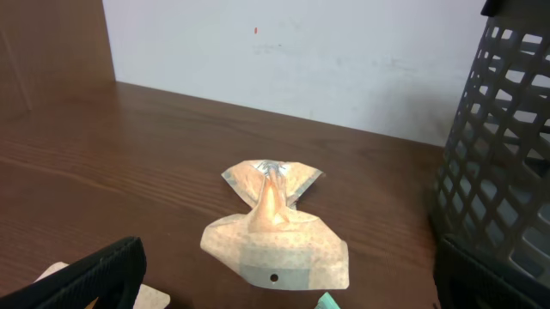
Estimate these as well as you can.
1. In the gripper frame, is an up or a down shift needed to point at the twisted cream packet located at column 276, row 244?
Down
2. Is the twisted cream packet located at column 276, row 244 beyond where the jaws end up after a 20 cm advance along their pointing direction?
Nope
